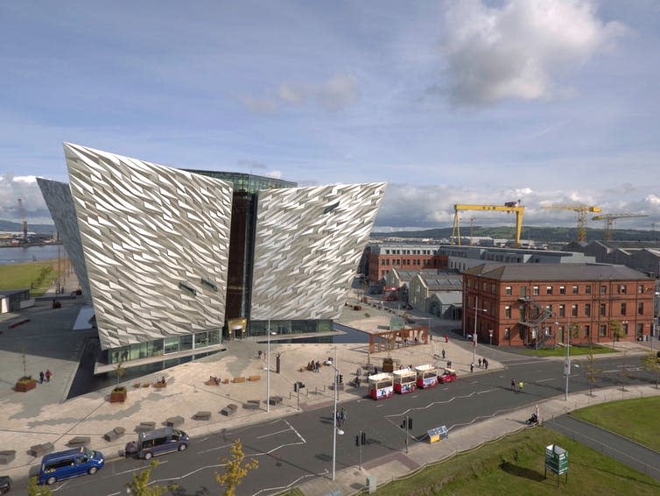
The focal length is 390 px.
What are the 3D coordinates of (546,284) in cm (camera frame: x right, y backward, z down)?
(3666, -6669, 615)

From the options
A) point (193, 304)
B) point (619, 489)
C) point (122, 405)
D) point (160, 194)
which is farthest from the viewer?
point (193, 304)

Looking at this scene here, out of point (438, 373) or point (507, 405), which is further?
point (438, 373)

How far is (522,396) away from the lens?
42375mm

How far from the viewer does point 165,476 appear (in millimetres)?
26500

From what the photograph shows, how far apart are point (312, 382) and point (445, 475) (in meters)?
22.0

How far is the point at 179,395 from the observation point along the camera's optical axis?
41156mm

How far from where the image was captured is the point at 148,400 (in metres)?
39.7

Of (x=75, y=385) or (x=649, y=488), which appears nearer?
(x=649, y=488)

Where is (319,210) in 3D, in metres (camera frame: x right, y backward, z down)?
(-1.52, -59.34, -5.60)

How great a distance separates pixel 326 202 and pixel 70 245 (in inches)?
1476

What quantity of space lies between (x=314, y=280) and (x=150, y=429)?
34739mm

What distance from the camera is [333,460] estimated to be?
27.1 m

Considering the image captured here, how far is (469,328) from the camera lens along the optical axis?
234 feet

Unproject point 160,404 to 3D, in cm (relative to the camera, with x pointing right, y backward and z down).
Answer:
(-1671, -3888, 1541)

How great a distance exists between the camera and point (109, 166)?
41.5 metres

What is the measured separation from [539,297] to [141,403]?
200 ft

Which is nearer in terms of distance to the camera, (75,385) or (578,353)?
(75,385)

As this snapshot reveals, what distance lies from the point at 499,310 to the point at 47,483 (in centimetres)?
6097

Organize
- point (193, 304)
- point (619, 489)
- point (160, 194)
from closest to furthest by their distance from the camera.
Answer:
point (619, 489)
point (160, 194)
point (193, 304)

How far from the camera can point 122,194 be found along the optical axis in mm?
43188

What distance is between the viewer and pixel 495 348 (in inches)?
2504

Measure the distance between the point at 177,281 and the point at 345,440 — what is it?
30.6 metres
